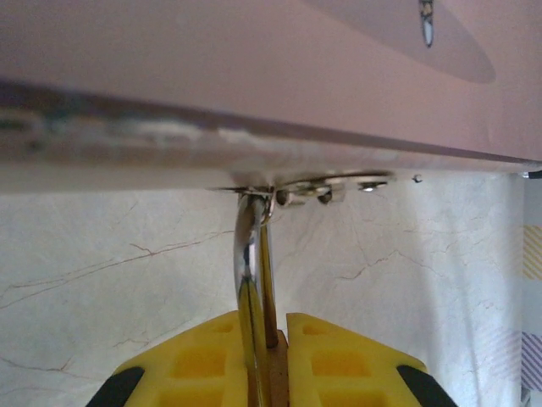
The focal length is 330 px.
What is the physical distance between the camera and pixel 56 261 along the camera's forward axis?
9.1cm

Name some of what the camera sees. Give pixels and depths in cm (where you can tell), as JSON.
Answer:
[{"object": "pink tin", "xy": [255, 76]}, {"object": "brass padlock", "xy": [279, 365], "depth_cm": 7.2}]

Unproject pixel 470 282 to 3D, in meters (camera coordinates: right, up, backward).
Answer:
(0.205, -0.078, -0.330)

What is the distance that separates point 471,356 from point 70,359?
1.227 feet

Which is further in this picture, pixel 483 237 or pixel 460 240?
pixel 483 237

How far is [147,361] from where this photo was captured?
65mm

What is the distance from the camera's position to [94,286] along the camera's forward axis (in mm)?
98

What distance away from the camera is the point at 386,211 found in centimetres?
21.4

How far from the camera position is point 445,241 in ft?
0.928

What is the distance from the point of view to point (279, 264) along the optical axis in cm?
14.9

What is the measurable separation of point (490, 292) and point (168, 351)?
16.76 inches

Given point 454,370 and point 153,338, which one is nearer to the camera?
point 153,338

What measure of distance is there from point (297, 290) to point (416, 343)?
0.147 m

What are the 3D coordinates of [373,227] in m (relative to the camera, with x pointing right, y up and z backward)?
(0.066, -0.014, -0.203)

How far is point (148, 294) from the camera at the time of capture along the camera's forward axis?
10.9cm

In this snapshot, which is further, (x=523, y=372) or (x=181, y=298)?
(x=523, y=372)

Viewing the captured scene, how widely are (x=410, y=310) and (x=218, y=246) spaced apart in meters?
0.176

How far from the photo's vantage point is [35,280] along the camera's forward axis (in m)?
0.088
